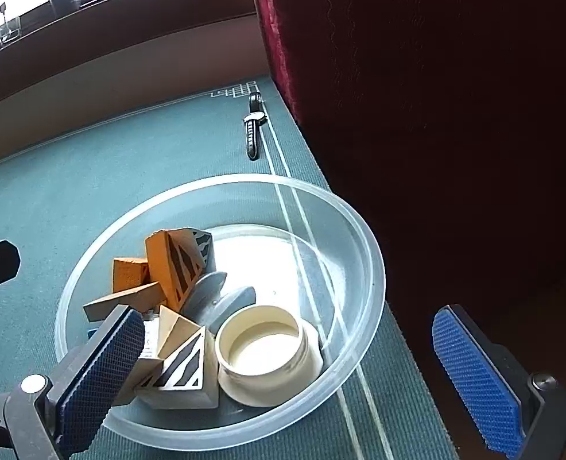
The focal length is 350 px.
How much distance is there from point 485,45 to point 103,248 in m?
0.58

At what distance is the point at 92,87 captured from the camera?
2.062ft

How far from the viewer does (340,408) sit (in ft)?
0.58

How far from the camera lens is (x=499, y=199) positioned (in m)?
0.62

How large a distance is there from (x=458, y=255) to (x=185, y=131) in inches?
23.17

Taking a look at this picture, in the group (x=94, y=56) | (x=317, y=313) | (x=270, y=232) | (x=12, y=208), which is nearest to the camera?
(x=317, y=313)

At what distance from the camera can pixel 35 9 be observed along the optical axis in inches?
22.00

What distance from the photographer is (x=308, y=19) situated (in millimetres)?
398

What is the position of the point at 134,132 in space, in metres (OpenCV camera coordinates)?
(-0.248, -0.157, 0.532)

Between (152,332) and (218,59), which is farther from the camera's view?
(218,59)

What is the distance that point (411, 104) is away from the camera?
477mm

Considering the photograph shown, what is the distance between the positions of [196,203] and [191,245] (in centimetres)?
6.8

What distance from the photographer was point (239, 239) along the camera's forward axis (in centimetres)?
29.7

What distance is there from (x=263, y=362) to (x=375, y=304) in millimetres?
70

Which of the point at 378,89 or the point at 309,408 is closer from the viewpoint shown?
the point at 309,408

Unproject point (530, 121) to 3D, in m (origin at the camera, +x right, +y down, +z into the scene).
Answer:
(0.468, -0.196, 0.524)

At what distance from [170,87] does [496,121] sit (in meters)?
0.63

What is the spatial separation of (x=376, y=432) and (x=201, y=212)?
231 mm

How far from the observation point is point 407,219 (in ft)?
1.97

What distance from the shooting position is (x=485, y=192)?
59.9 centimetres

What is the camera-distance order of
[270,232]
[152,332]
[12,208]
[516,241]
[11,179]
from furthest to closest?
[516,241] > [11,179] > [12,208] > [270,232] > [152,332]

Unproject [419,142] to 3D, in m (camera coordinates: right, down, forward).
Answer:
(0.216, -0.136, 0.516)

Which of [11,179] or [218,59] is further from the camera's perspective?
[218,59]
